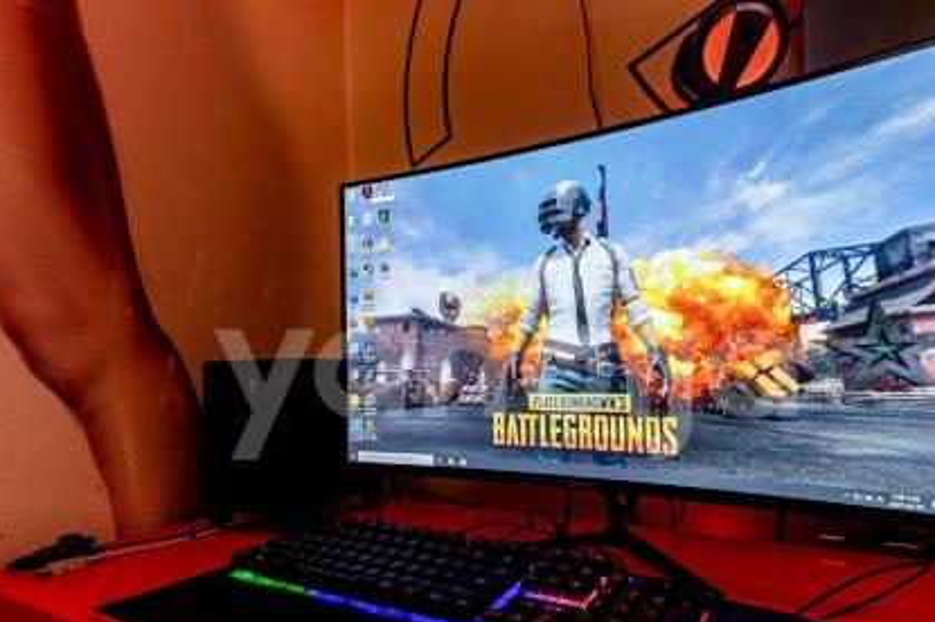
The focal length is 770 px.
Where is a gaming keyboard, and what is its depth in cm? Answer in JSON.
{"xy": [496, 596], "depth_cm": 59.8}
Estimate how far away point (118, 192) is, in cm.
92.6
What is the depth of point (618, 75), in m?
1.008
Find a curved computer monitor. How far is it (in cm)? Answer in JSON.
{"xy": [681, 300], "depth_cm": 74.5}
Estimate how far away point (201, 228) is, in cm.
103.3
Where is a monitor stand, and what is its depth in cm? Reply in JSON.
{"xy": [627, 537], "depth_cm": 80.4}
